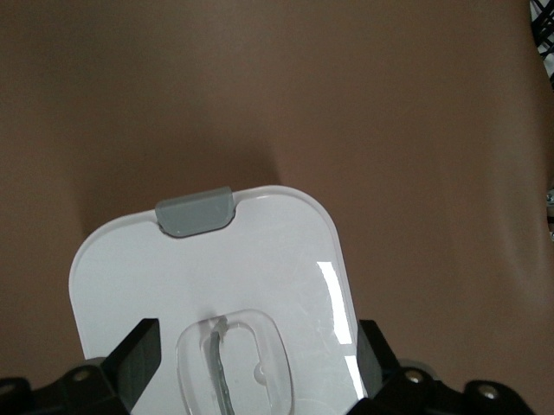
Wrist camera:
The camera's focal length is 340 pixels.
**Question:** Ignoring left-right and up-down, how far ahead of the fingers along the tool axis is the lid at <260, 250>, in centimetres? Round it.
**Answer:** 13 cm.

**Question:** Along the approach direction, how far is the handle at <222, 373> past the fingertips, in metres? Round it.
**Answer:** 0.12 m.

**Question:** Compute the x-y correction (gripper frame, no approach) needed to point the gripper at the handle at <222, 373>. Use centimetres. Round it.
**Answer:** Left by 4 cm, down by 9 cm.

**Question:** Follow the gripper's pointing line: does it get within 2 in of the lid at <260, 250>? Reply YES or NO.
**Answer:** YES.

